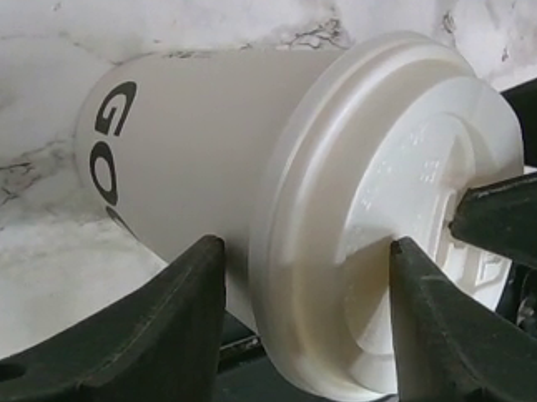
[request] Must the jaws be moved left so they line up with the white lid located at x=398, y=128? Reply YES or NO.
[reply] NO
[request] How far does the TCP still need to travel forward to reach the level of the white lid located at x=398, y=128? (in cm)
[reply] 0.9 centimetres.
